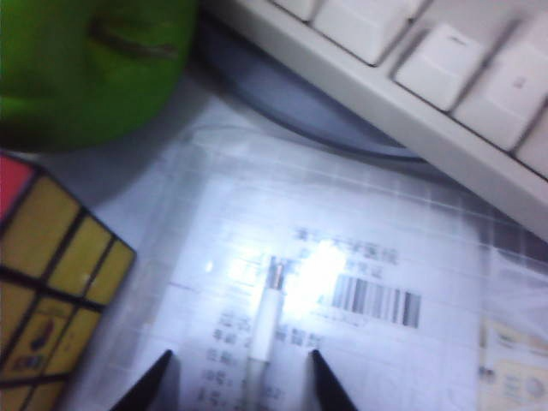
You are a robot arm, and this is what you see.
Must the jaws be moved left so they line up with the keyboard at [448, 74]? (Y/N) N
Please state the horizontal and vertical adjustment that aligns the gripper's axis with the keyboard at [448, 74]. right 5 cm / up 6 cm
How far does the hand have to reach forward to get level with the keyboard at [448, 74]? 5 cm
